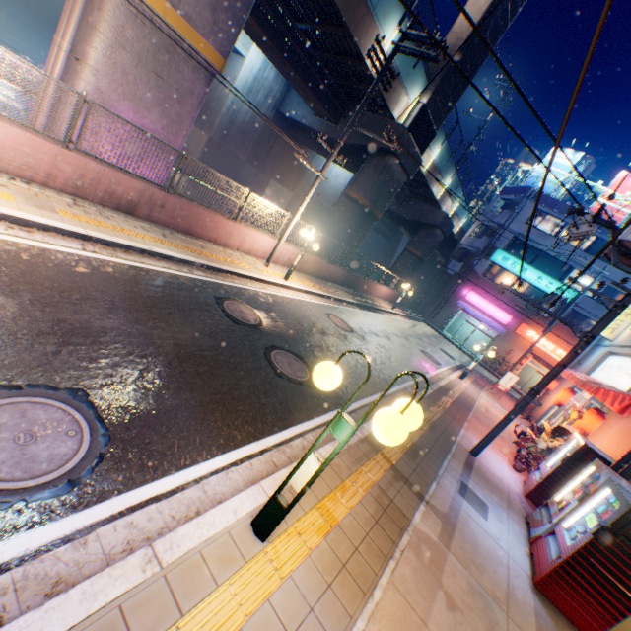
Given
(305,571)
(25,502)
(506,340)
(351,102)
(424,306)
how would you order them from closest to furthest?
(25,502)
(305,571)
(351,102)
(506,340)
(424,306)

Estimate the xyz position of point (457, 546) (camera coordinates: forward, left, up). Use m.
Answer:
(5.03, -2.27, -3.68)

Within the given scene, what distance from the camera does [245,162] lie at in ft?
74.9

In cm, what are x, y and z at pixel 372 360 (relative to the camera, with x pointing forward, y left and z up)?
(1145, -206, -163)

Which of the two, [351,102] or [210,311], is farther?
[351,102]

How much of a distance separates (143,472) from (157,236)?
23.7 feet

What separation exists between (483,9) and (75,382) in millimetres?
23521

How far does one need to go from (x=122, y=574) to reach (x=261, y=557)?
125cm

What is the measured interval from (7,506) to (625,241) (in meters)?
10.7

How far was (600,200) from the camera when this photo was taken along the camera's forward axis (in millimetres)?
28594

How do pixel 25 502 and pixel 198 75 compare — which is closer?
pixel 25 502

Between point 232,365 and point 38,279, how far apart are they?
3.32 metres

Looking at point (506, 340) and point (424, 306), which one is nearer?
point (506, 340)

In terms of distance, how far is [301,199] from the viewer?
28922mm

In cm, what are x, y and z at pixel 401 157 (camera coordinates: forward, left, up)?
(1855, -507, 930)

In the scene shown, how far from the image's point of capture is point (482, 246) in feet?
104

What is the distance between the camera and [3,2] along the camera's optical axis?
35.6 m

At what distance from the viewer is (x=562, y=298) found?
2019cm

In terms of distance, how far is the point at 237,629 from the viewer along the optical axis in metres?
2.54

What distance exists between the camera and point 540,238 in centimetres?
2925

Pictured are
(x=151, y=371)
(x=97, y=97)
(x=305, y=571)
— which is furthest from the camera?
(x=97, y=97)

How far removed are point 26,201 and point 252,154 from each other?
1905 cm

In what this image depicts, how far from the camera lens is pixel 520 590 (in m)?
5.01
